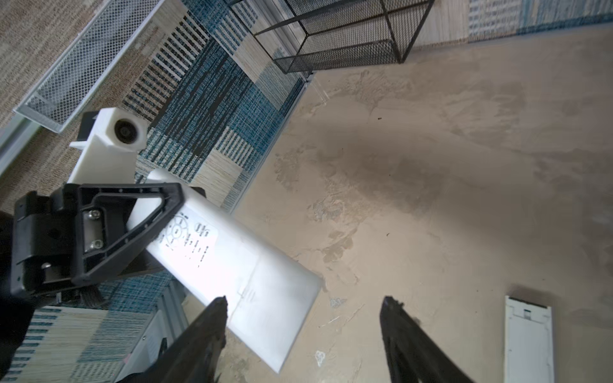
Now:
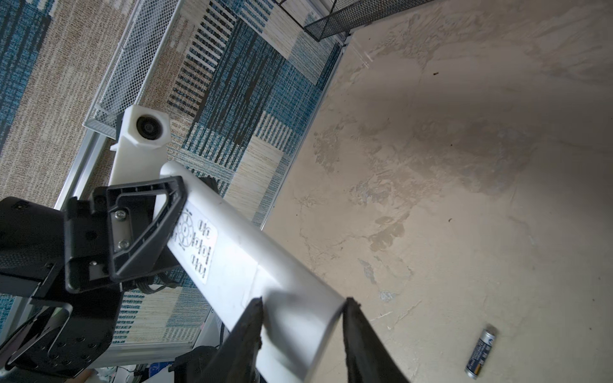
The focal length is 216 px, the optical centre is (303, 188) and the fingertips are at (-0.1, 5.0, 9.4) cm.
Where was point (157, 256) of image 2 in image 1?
[132, 258]
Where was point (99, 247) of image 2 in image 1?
[63, 246]
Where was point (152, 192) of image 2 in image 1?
[137, 195]
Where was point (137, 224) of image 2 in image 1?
[112, 225]
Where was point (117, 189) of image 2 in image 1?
[94, 188]
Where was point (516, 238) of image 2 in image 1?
[432, 248]
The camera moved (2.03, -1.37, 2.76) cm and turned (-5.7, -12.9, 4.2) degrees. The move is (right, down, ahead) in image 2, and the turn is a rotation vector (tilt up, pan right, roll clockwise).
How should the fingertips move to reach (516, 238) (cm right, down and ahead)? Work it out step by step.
Same point in image 1: (432, 248)
Lens distortion: small, but non-square pixels can throw off triangulation
Depth ≈ 21.1 cm
Right of the camera ≈ 20.9 cm
Down from the camera ≈ 4.5 cm
Offset = (right, down, depth) - fingertips = (20.9, 4.5, 21.1) - (-0.1, 5.0, 9.4) = (21.0, -0.5, 11.7) cm
Would closing now pinch that exact spot? no
